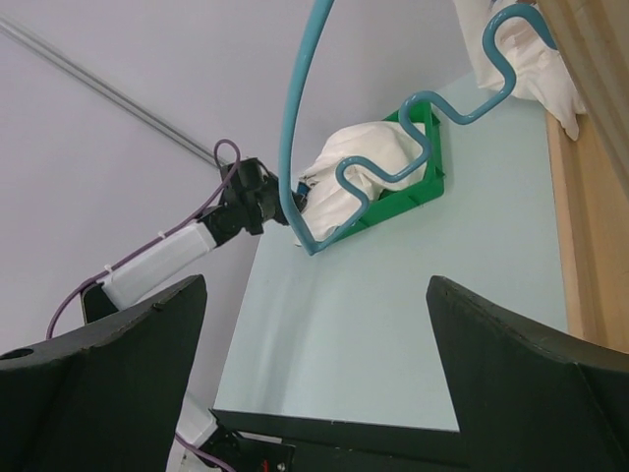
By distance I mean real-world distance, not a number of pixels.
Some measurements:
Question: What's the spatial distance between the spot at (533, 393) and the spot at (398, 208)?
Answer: 68.9 cm

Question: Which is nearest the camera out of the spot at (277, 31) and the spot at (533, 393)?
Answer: the spot at (533, 393)

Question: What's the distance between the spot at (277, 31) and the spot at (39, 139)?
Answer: 61.3 cm

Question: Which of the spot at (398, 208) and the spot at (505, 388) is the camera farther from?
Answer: the spot at (398, 208)

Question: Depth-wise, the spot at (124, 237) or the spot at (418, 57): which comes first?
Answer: the spot at (418, 57)

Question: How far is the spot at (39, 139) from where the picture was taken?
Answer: 89.8 cm

